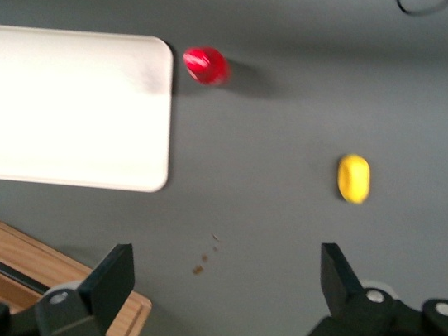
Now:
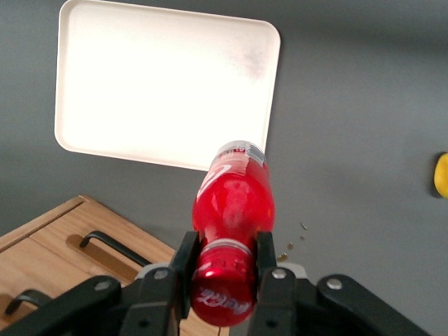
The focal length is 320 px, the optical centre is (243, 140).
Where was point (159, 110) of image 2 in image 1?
[62, 131]
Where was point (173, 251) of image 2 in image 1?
[89, 270]
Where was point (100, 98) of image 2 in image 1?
[2, 122]
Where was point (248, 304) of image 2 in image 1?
moved
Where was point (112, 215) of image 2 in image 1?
[23, 238]
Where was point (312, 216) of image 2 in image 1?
[223, 226]
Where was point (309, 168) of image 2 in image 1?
[215, 179]
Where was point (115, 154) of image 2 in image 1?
[22, 177]
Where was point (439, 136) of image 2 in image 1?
[339, 140]
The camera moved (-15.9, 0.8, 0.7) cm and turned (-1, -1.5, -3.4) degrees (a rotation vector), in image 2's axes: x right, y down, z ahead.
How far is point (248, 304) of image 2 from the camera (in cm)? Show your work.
Same point in image 1: it moved, so can't triangulate
Estimated depth ≈ 12.0 cm
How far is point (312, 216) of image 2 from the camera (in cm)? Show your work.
Same point in image 1: (223, 226)
Lens distortion: small
With the camera's turn undone = (223, 226) rotated by (1, 1.5, 3.4) degrees = (227, 219)
Parallax in x = 227 - 312 = -85 px
Pixels from centre = 227 - 243 = -16 px
Depth = (focal length * move right - pixels from centre * move ahead) / parallax = (320 * (-15.9) - (-16) * 0.7) / (-85) = (-5088 - (-11.2)) / (-85) = -5076.8 / (-85) = 59.7 cm
